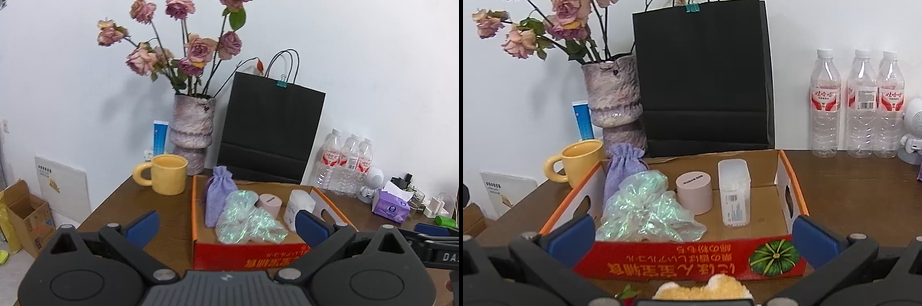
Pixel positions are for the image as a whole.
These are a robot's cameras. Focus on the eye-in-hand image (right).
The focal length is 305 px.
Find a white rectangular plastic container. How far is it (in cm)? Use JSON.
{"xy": [735, 192], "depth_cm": 40.6}
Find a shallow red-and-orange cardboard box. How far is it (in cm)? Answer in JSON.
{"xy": [691, 263], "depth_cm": 32.5}
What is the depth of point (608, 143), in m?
0.694
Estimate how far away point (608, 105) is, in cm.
63.5
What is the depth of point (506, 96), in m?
0.913
